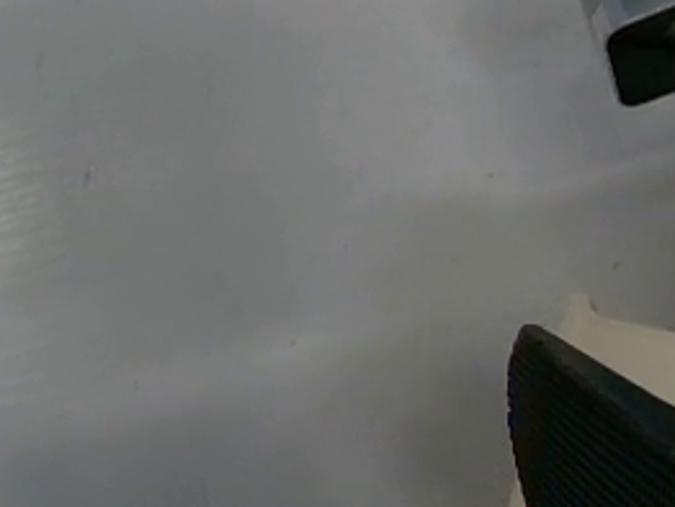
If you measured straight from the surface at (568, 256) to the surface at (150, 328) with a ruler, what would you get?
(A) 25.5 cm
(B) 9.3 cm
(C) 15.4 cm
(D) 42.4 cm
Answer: C
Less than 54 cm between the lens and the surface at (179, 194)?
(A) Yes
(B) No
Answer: A
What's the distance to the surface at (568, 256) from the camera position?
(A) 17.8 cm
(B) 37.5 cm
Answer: B
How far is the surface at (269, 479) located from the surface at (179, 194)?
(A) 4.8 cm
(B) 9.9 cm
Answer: B
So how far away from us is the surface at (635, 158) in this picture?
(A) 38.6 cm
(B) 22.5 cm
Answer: A
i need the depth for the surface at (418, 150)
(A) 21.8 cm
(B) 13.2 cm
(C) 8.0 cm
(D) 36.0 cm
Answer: D
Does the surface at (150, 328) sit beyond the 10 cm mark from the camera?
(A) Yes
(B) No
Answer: A
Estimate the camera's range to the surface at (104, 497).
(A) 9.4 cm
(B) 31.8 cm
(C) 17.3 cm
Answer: B
